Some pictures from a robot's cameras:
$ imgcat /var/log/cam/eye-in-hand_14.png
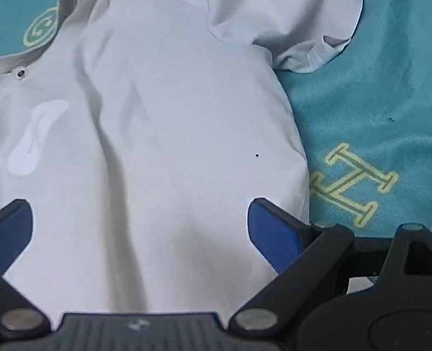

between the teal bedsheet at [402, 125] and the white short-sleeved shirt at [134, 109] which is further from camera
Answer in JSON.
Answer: {"estimate": "white short-sleeved shirt"}
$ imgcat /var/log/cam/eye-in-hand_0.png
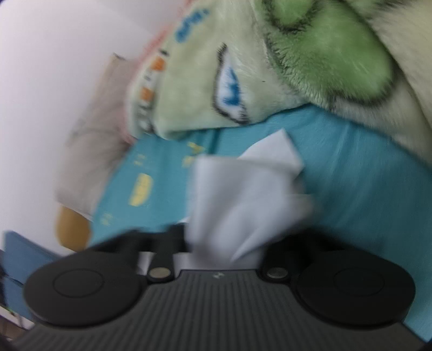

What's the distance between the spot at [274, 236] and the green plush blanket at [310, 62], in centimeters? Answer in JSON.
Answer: {"estimate_cm": 9.9}
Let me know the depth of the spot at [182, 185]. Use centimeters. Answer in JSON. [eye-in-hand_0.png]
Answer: {"estimate_cm": 22.1}
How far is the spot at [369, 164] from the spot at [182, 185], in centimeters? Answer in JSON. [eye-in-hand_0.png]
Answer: {"estimate_cm": 18.3}
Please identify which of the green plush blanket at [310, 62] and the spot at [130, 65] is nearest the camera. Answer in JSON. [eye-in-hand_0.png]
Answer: {"estimate": "green plush blanket at [310, 62]"}
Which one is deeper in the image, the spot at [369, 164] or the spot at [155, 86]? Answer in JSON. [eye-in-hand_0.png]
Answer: {"estimate": "spot at [155, 86]"}
